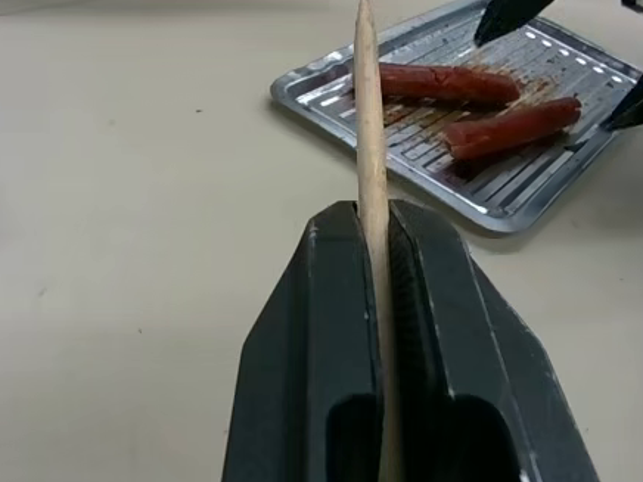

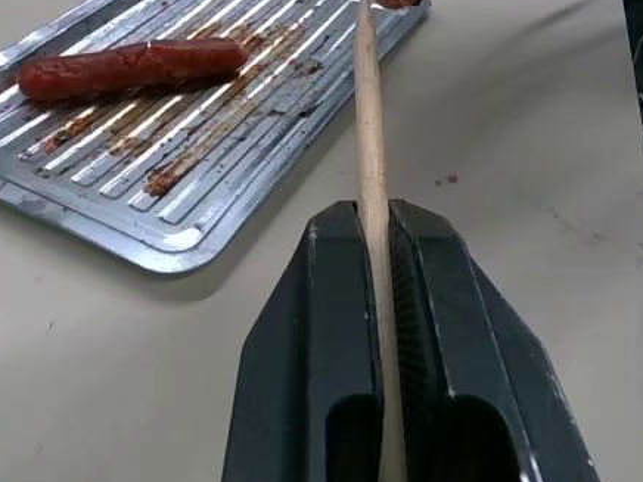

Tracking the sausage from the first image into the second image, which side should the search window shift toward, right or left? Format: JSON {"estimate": "left"}
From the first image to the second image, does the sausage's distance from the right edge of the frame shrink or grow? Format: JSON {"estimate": "grow"}
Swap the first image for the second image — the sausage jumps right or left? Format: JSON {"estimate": "left"}
